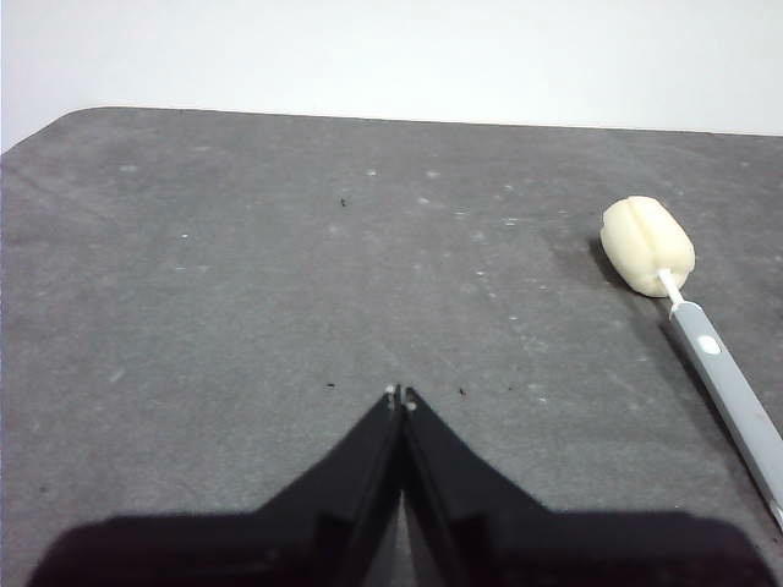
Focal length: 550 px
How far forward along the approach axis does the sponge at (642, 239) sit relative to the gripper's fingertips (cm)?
~27.5 centimetres.
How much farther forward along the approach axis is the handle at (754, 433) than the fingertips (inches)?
~5.2 inches.
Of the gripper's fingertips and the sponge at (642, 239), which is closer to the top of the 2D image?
The sponge at (642, 239).
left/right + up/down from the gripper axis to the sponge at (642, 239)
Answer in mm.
Right: 169 millimetres / down: 30 millimetres.
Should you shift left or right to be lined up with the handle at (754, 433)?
Right.
